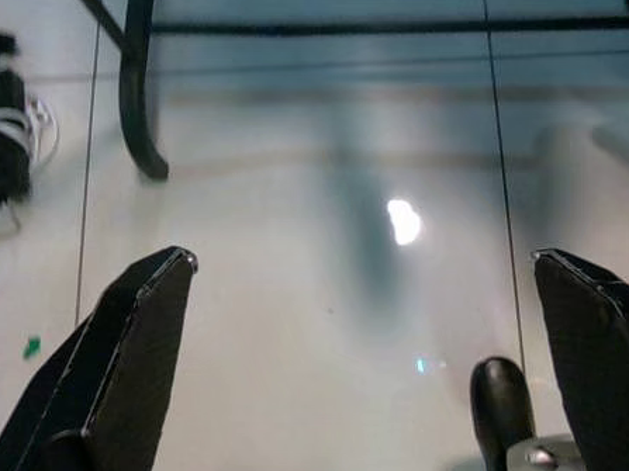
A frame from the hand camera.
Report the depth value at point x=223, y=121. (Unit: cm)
It's 76.2 centimeters away.
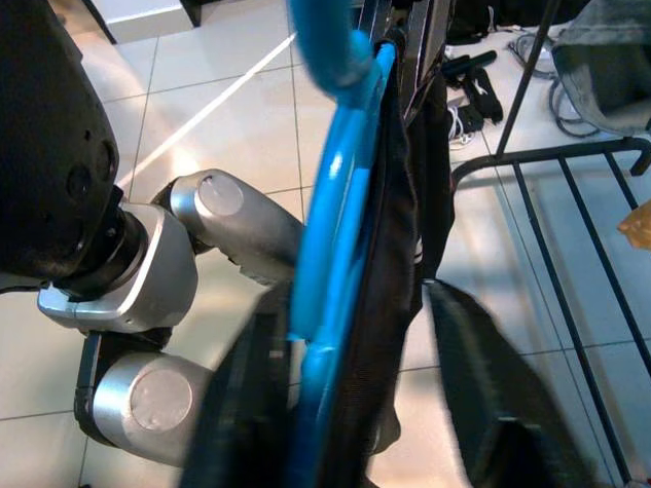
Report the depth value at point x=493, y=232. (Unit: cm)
It's 103.8 centimeters away.
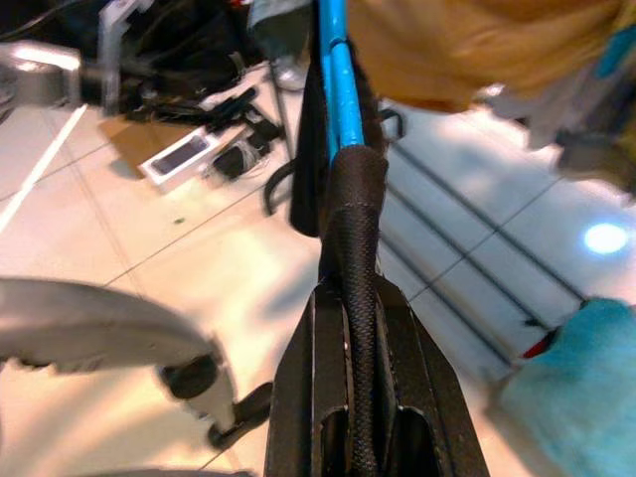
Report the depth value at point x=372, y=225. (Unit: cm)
It's 9.1 centimeters away.
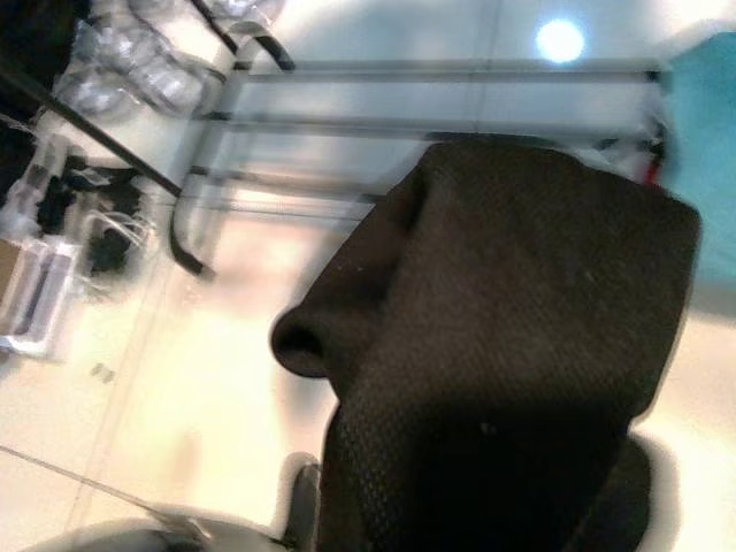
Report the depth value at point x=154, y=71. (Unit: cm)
It's 104.8 centimeters away.
